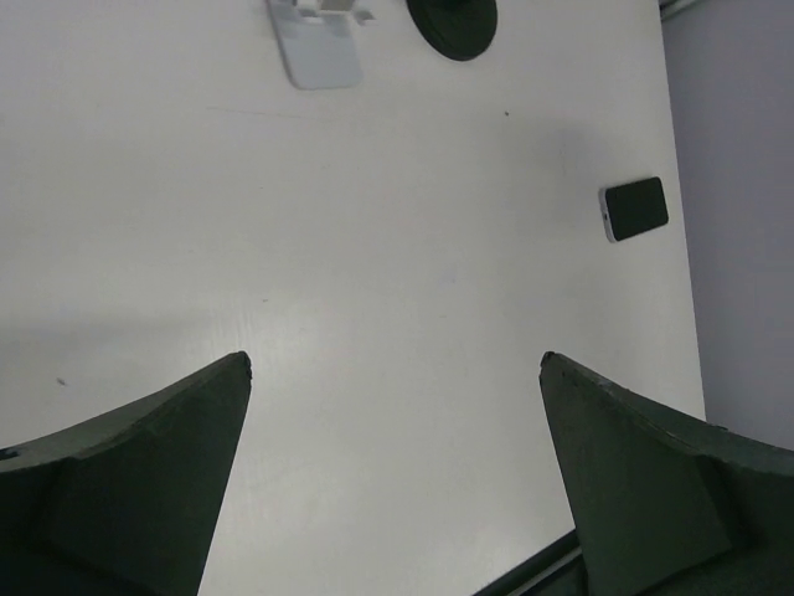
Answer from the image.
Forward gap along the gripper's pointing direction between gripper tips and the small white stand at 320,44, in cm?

I'd say 33.1 centimeters.

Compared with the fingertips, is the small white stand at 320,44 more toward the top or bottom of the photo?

The small white stand at 320,44 is closer to the top edge than the fingertips.

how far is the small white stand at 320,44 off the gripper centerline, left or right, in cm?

Close to 6.3 centimeters to the left.

